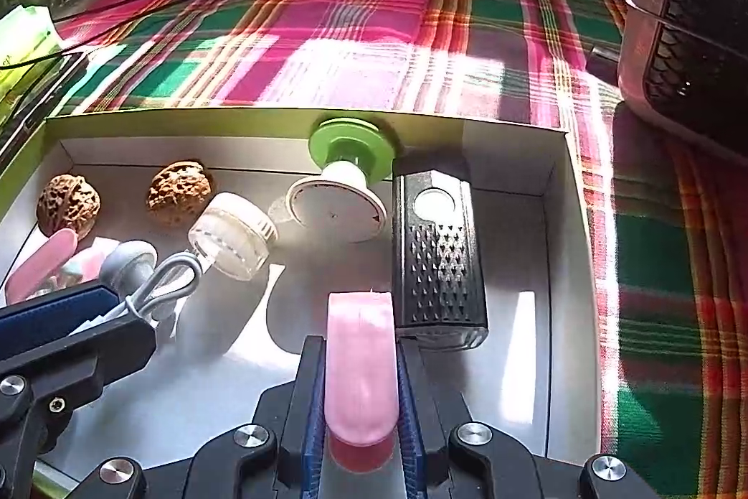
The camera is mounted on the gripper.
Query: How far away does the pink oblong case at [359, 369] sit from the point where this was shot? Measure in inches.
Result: 4.1in
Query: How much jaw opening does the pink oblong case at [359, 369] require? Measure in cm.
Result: 1.7cm
